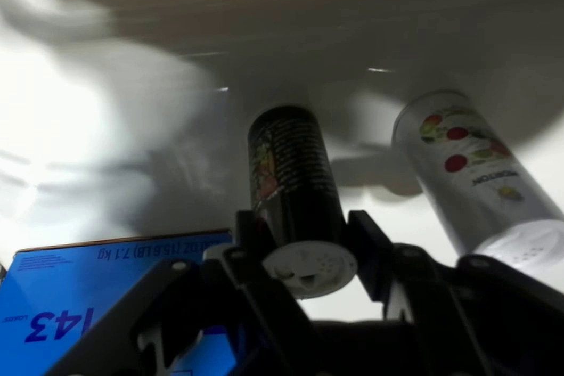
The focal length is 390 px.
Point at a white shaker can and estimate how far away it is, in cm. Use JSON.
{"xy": [480, 174], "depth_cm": 15.7}
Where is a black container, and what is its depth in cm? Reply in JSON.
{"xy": [288, 168], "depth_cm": 17.3}
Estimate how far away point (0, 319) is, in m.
0.237
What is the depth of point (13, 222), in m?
0.265
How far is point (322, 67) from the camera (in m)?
0.194
